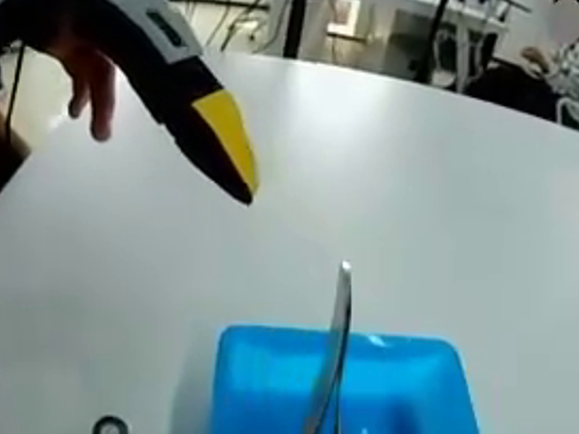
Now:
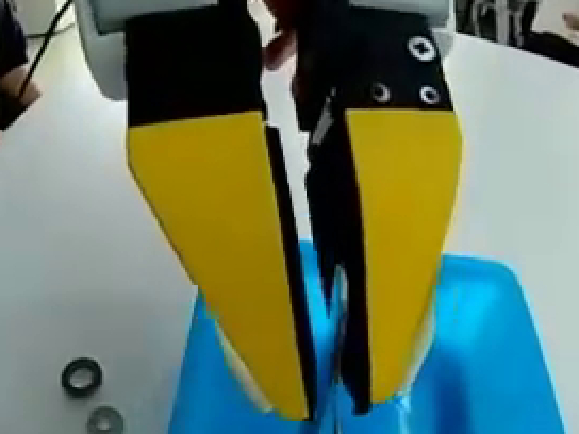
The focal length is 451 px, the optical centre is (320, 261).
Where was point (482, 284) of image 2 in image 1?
[429, 353]
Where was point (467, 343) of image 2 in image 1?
[416, 393]
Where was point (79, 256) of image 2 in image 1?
[91, 320]
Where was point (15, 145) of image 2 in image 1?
[14, 202]
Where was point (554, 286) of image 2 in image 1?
[493, 341]
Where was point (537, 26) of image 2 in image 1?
[497, 56]
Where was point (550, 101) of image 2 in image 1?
[502, 155]
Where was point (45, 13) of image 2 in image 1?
hidden
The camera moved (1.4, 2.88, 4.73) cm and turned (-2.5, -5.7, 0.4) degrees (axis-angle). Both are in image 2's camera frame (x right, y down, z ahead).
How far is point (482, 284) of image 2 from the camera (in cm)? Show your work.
In image 1: (429, 353)
Lens distortion: too large to triangulate
Depth by eye ≈ 17.6 cm
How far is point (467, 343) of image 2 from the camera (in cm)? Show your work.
In image 1: (416, 393)
Lens distortion: too large to triangulate
Depth by eye ≈ 18.9 cm
